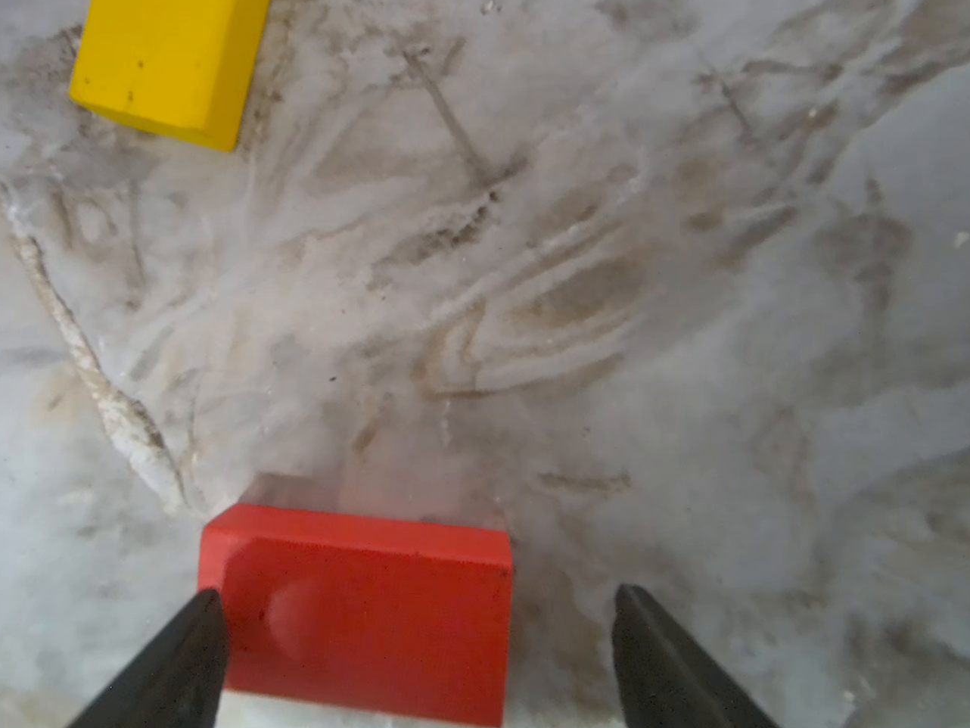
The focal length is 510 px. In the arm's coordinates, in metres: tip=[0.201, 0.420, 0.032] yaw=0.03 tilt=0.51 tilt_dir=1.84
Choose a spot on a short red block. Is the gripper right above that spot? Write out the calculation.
Short red block: at (367, 630)
Where the gripper would land: (425, 616)
Error right in the image ≈ -0.010 m
Error up in the image ≈ -0.002 m
Image right, in the arm's axes = (cos(yaw), sin(yaw)) = (cos(0.03), sin(0.03)) = (1.000, 0.030)
Image up, in the arm's axes = (-sin(yaw), cos(yaw)) = (-0.030, 1.000)
Move = error right × image right + error up × image up = -0.010 × (1.000, 0.030) + (-0.002) × (-0.030, 1.000) = (-0.010, -0.002) m
Target = tip + move = (0.201, 0.420) + (-0.010, -0.002) = (0.191, 0.418) m
Distance to move = √((-0.010)² + (-0.002)²) = 0.010 m
Lined up (within 0.02 m)? 0.010 < 0.02, so yes
